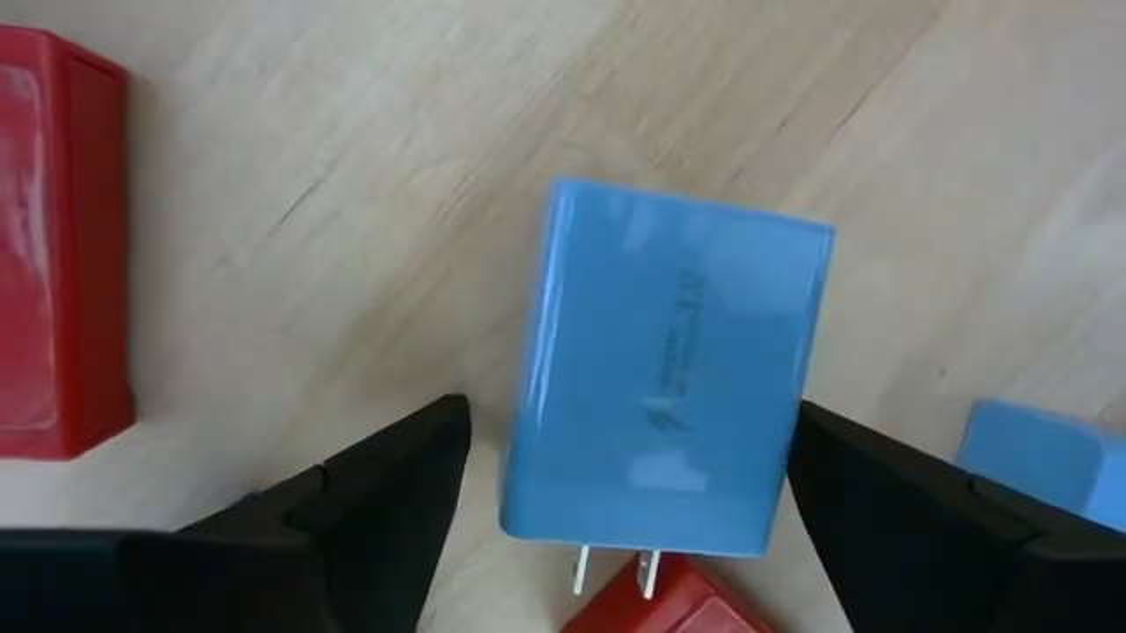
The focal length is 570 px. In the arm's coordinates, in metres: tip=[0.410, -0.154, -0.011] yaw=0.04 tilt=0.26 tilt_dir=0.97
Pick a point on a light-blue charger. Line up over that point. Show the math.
Light-blue charger: at (665, 387)
Spot straight below the gripper: (620, 421)
Error right in the picture ~ 0.001 m
Error up in the picture ~ 0.013 m
Picture right, in the arm's axes = (cos(yaw), sin(yaw)) = (cos(0.04), sin(0.04)) = (0.999, 0.040)
Picture up, in the arm's axes = (-sin(yaw), cos(yaw)) = (-0.040, 0.999)
Move = error right * picture right + error up * picture up = 0.001 * (0.999, 0.040) + 0.013 * (-0.040, 0.999) = (0.000, 0.013) m
Goal = tip + move = (0.410, -0.154) + (0.000, 0.013) = (0.410, -0.141) m
Distance to move = sqrt(0.000**2 + 0.013**2) = 0.013 m
Lined up already (within 0.02 m)? 0.013 < 0.02, so yes
